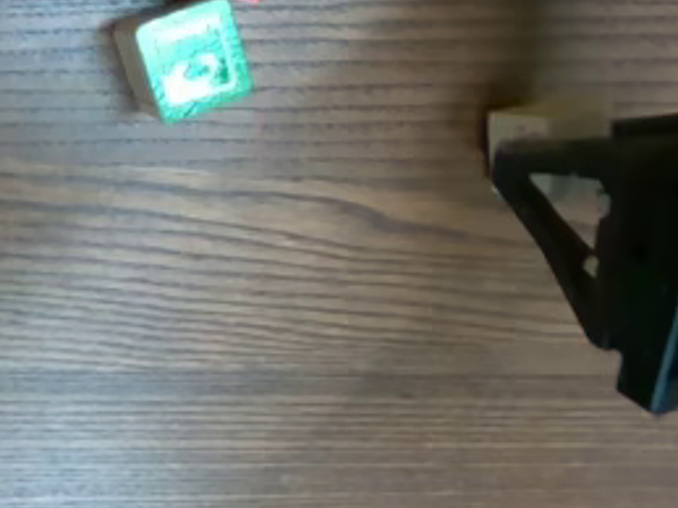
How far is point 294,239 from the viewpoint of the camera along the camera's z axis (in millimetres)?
311

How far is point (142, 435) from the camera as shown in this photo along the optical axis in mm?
305

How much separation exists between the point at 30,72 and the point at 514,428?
250 millimetres

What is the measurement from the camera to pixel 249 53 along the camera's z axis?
0.28m

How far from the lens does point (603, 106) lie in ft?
1.16

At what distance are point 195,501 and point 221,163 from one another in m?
0.13

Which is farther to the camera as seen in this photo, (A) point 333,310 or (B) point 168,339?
(A) point 333,310

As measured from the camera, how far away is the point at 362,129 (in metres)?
0.31

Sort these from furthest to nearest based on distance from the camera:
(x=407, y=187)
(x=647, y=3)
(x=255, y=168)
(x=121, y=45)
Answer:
(x=647, y=3)
(x=407, y=187)
(x=255, y=168)
(x=121, y=45)

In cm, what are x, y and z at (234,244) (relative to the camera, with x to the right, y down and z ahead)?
(-3.8, -0.3, 30.1)

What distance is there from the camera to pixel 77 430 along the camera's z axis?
292 mm

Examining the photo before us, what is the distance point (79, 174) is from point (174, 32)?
2.34 inches

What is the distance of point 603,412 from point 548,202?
5.37 inches

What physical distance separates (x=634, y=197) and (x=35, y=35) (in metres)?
0.18

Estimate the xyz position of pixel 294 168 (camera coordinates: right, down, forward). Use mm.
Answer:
(-17, -30, 303)

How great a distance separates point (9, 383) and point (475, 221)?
0.18m

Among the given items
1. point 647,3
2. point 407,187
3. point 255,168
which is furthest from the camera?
point 647,3

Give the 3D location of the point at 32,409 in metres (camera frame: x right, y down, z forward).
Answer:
(-0.107, 0.055, 0.283)

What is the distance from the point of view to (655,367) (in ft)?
0.79

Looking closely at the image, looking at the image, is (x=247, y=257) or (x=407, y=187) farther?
(x=407, y=187)

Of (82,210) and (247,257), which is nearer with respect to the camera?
(82,210)

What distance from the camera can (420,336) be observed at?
0.35 metres

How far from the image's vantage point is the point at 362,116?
31.0 centimetres
